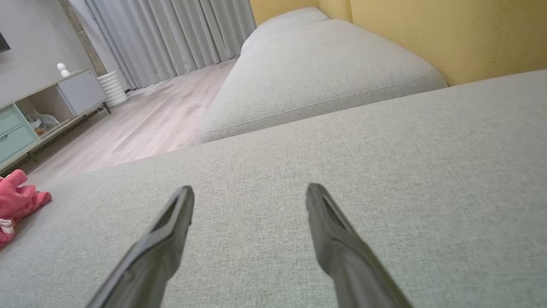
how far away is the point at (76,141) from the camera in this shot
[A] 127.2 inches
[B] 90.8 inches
B
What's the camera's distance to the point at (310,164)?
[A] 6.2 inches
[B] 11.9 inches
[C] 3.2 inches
B
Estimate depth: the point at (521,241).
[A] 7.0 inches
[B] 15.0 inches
A
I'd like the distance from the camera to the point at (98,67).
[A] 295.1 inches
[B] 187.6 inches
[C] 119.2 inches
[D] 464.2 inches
C
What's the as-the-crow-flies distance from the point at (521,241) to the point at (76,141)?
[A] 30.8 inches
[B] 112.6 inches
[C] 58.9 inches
B
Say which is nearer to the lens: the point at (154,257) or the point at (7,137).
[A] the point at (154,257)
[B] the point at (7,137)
A
